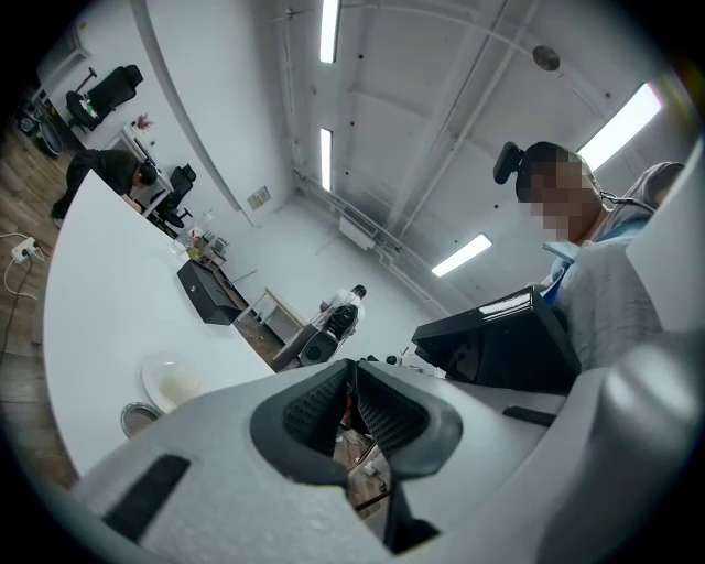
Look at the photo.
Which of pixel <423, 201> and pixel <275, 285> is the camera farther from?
Pixel <275, 285>
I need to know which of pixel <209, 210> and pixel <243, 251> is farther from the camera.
Pixel <243, 251>
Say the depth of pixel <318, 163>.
About 8.5 ft
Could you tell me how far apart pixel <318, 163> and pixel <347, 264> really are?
About 6.4 ft
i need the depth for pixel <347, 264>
About 10.5 ft
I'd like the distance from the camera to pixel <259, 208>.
About 9.8 ft
